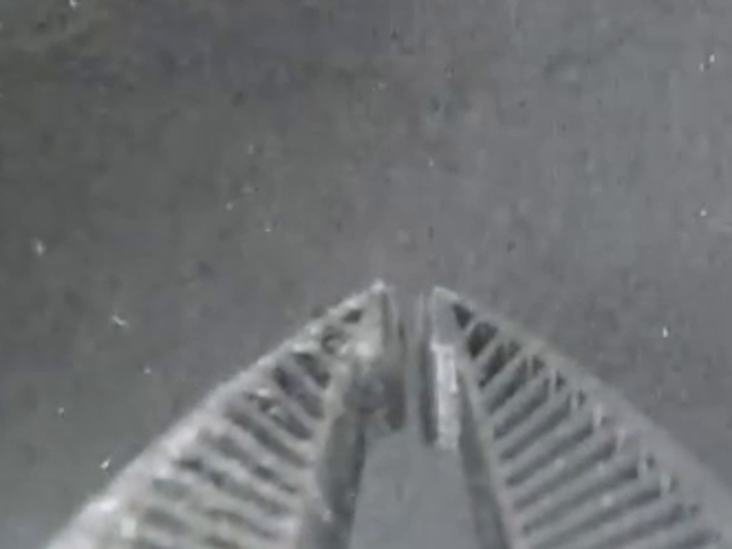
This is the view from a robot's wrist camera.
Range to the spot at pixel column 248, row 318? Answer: Around 18.6 cm.
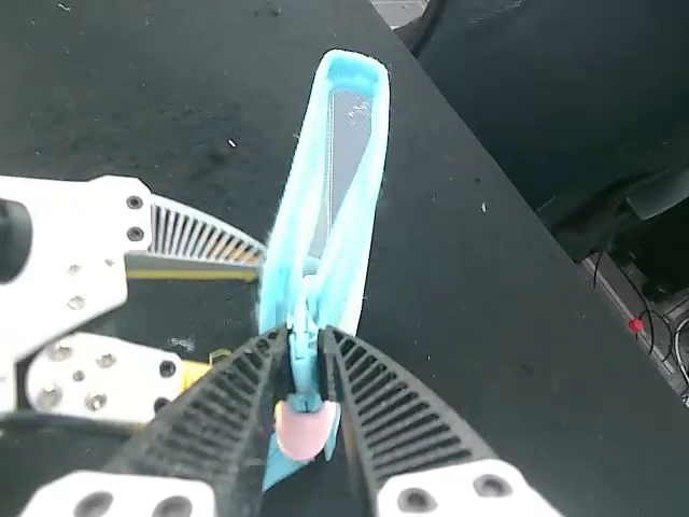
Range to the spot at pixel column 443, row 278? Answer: Around 40.4 cm.
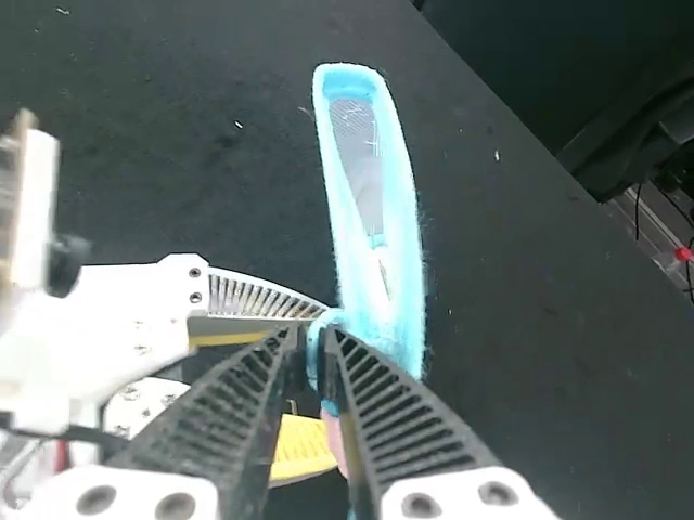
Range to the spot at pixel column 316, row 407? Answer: Around 32.5 cm.
